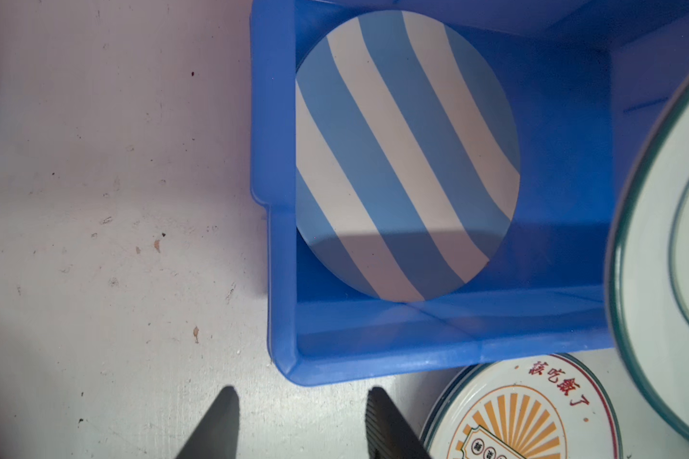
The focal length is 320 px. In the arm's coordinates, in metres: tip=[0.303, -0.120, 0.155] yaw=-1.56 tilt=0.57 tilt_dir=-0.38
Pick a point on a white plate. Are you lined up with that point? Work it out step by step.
White plate: at (682, 280)
Going straight down, the gripper lands at: (272, 356)
Gap right in the picture ≈ 0.165 m
Gap up in the picture ≈ 0.030 m
Picture right, in the arm's axes = (cos(yaw), sin(yaw)) = (cos(-1.56), sin(-1.56)) = (0.011, -1.000)
Picture up, in the arm's axes = (-sin(yaw), cos(yaw)) = (1.000, 0.011)
Move = gap right * picture right + gap up * picture up = 0.165 * (0.011, -1.000) + 0.030 * (1.000, 0.011) = (0.032, -0.165) m
New position = tip + move = (0.303, -0.120) + (0.032, -0.165) = (0.335, -0.285) m
Distance to move = sqrt(0.032^2 + (-0.165)^2) = 0.168 m
Lined up (within 0.02 m)? 0.168 >= 0.02, so no
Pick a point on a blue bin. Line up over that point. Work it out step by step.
Blue bin: at (593, 22)
Going straight down, the gripper lands at: (272, 356)
Gap right in the picture ≈ 0.283 m
Gap up in the picture ≈ 0.220 m
Picture right, in the arm's axes = (cos(yaw), sin(yaw)) = (cos(-1.56), sin(-1.56)) = (0.011, -1.000)
Picture up, in the arm's axes = (-sin(yaw), cos(yaw)) = (1.000, 0.011)
Move = gap right * picture right + gap up * picture up = 0.283 * (0.011, -1.000) + 0.220 * (1.000, 0.011) = (0.223, -0.281) m
New position = tip + move = (0.303, -0.120) + (0.223, -0.281) = (0.526, -0.401) m
Distance to move = sqrt(0.223^2 + (-0.281)^2) = 0.359 m
Lined up before moving (within 0.02 m)? 0.359 >= 0.02, so no
